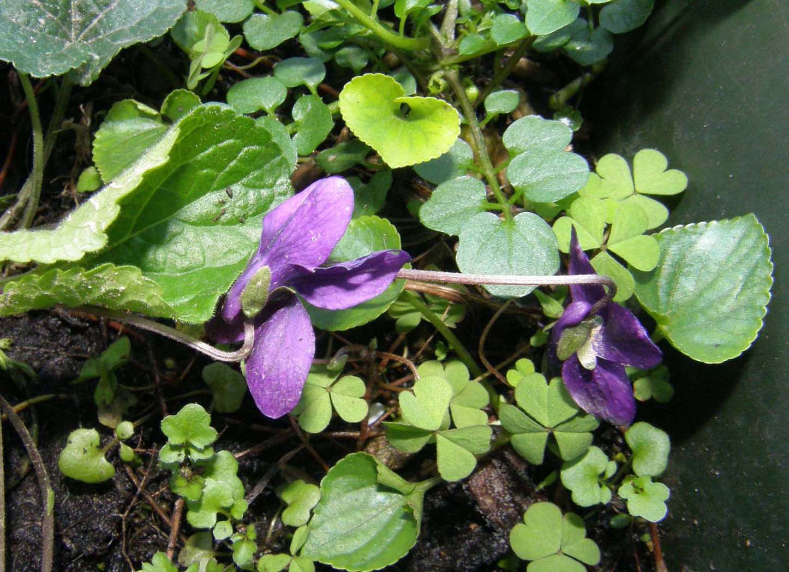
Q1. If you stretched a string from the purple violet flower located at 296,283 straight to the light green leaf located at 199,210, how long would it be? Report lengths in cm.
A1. 1.6 centimeters

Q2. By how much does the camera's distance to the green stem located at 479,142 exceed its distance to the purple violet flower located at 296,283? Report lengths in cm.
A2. 2.1 centimeters

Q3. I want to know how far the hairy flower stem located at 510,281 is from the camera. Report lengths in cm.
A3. 8.3 centimeters

